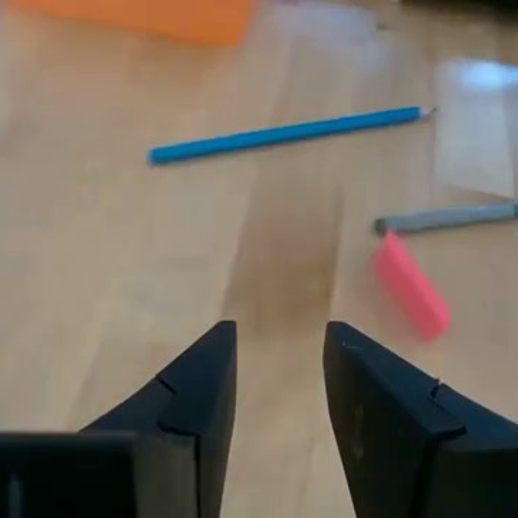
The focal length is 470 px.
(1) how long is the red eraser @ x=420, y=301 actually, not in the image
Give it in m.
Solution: 0.048 m
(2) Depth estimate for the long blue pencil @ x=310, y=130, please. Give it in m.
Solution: 0.256 m
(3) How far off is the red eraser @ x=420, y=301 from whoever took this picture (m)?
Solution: 0.211 m
